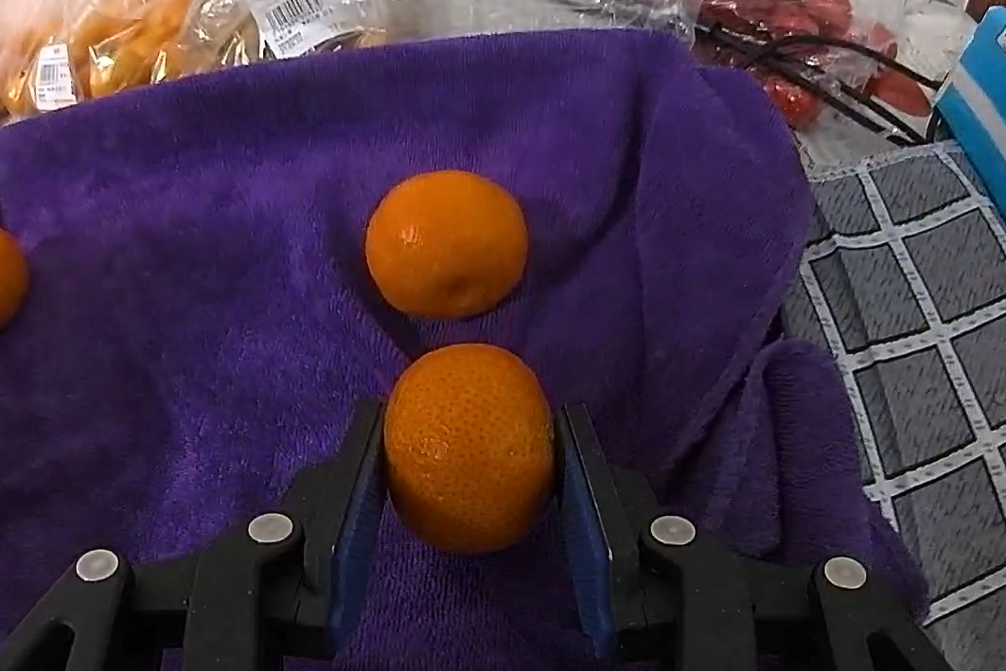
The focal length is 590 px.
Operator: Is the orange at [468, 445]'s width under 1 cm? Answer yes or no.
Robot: no
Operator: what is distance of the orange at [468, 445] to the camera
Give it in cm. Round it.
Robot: 10 cm
